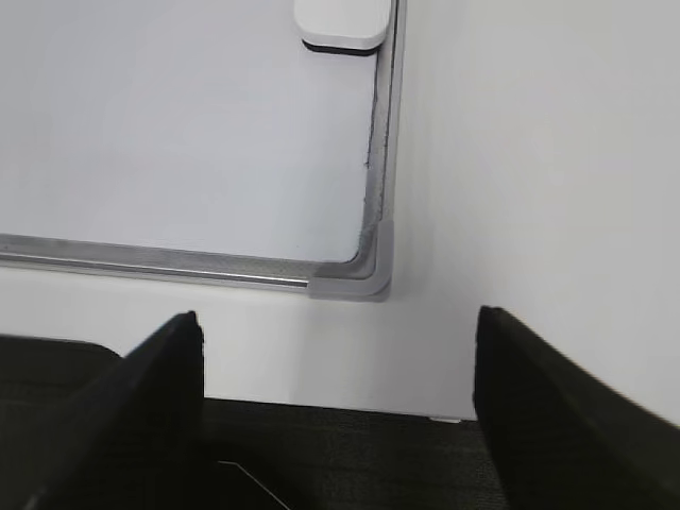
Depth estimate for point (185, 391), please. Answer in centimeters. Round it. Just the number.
11
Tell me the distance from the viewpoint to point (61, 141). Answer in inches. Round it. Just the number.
13
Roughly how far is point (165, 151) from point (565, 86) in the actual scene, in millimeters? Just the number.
266
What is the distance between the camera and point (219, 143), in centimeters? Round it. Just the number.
33
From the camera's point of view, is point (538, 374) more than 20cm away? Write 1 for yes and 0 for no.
0
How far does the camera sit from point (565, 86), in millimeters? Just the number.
351
